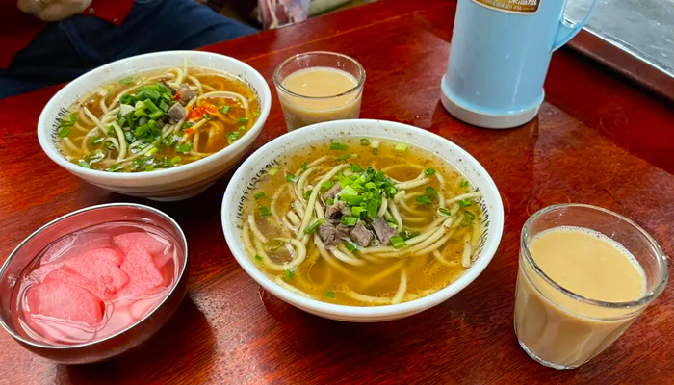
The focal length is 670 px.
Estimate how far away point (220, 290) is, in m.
0.44
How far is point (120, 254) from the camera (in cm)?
41.6
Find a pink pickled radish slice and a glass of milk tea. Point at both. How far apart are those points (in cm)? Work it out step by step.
Pink pickled radish slice: at (64, 302), depth ~ 38.5 cm
Glass of milk tea: at (583, 281), depth ~ 38.2 cm
Offset in the image plane ~ 29.8 cm
Depth offset = 38.5 - 38.2 = 0.3 cm
Distance = sqrt(offset in the image plane**2 + depth offset**2) = sqrt(29.8**2 + 0.3**2) = 29.8 cm
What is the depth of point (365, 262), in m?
0.42
